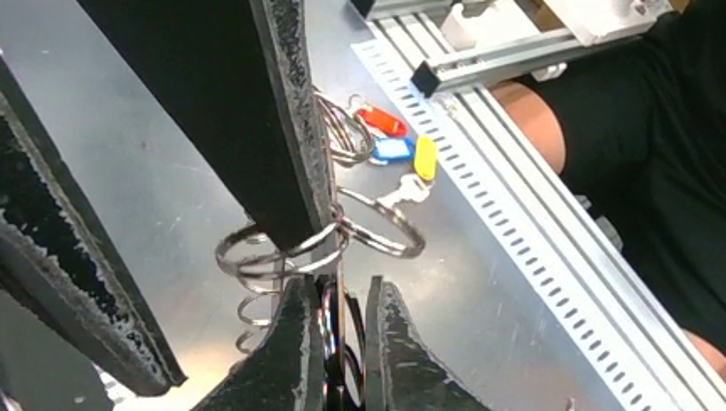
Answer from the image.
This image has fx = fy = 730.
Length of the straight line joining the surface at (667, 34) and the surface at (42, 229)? approximately 1.015m
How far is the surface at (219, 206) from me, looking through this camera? approximately 0.541m
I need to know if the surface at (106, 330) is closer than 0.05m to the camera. no
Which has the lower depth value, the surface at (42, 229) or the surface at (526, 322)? the surface at (42, 229)
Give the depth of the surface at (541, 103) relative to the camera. approximately 0.847m
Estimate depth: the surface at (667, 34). approximately 0.965m
